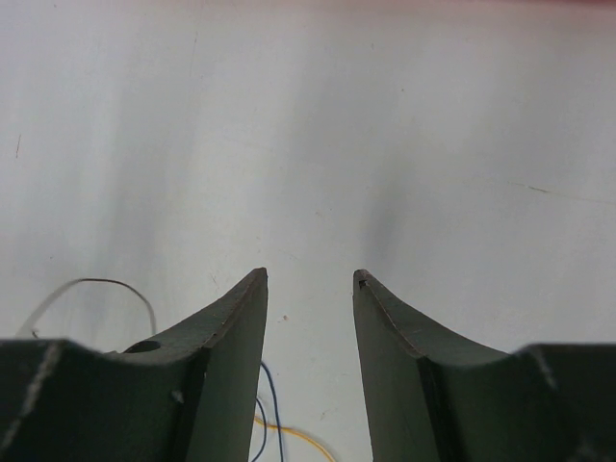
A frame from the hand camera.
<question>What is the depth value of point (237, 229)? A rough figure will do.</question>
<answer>32 centimetres.</answer>
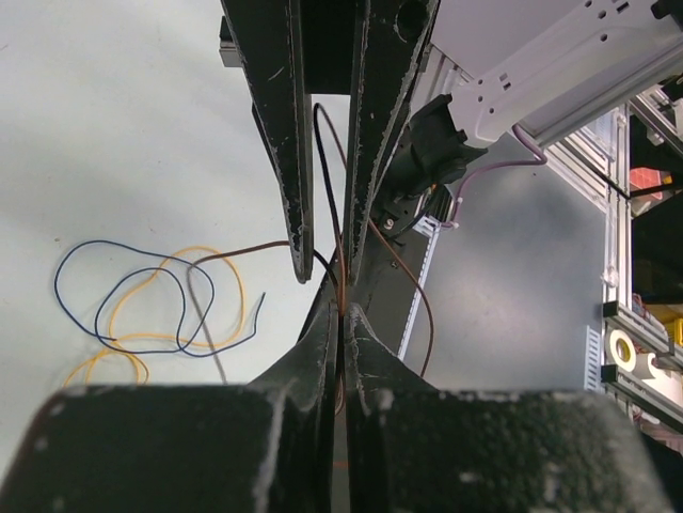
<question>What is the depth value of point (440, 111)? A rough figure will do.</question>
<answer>47 centimetres.</answer>
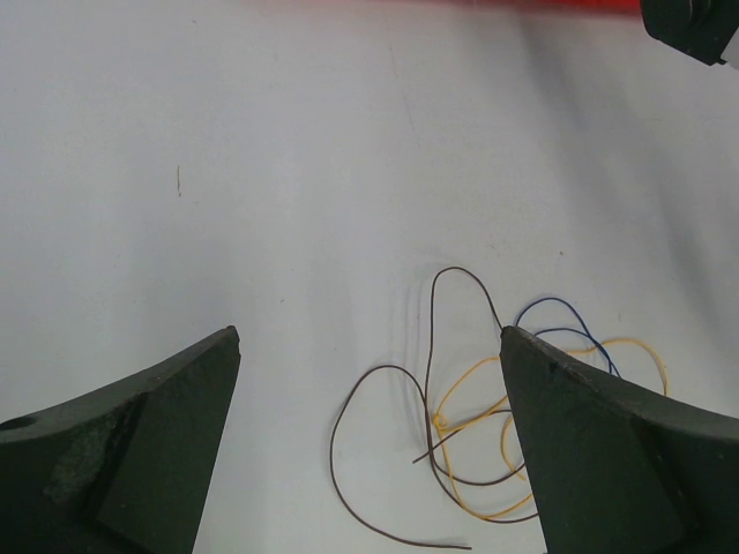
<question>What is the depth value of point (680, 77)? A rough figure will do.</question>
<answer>49 centimetres.</answer>
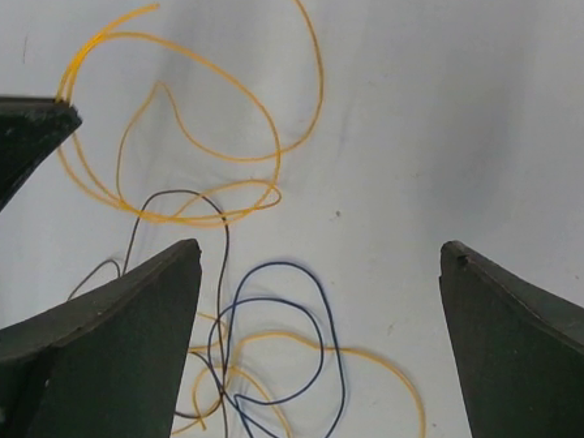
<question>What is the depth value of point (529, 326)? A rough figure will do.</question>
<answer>8 centimetres.</answer>
